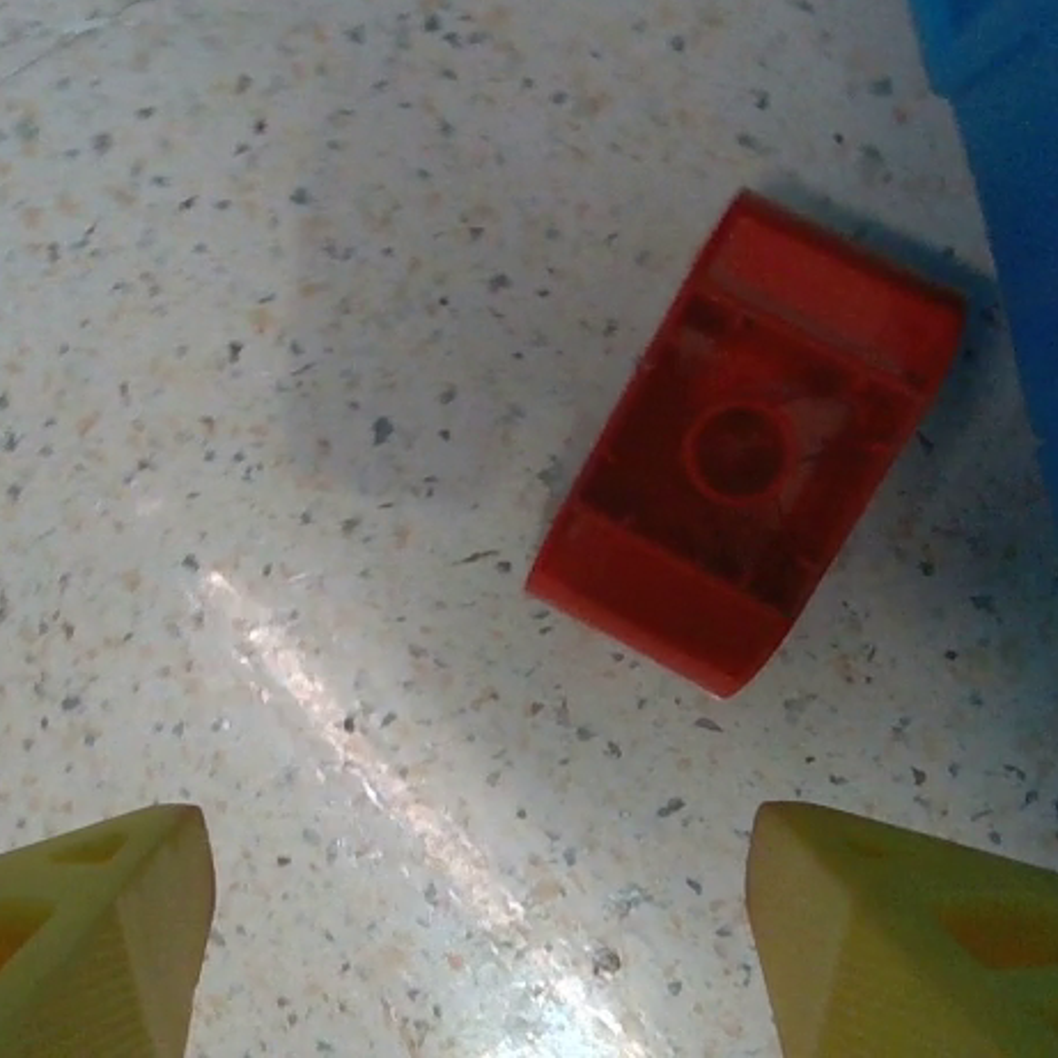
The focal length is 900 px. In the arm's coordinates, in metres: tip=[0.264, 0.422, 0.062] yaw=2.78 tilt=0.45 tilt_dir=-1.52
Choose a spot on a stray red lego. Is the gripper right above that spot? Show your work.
Stray red lego: pixel (795, 363)
Going straight down, the gripper lands at: (534, 723)
Gap right in the picture ≈ 0.035 m
Gap up in the picture ≈ 0.052 m
Picture right, in the arm's axes = (cos(yaw), sin(yaw)) = (cos(2.78), sin(2.78)) = (-0.935, 0.354)
Picture up, in the arm's axes = (-sin(yaw), cos(yaw)) = (-0.354, -0.935)
Move = gap right · picture right + gap up · picture up = 0.035 · (-0.935, 0.354) + 0.052 · (-0.354, -0.935) = (-0.051, -0.036) m
Goal = tip + move = (0.264, 0.422) + (-0.051, -0.036) = (0.213, 0.386) m
Length of the move = √((-0.051)² + (-0.036)²) = 0.062 m
Lined up (within 0.02 m)? 0.062 ≥ 0.02, so no
